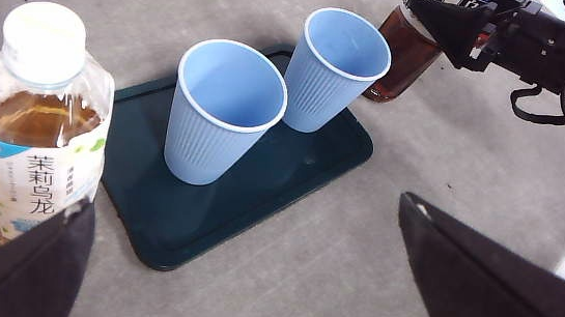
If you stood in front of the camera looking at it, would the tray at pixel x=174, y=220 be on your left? no
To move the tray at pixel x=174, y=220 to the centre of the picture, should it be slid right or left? right
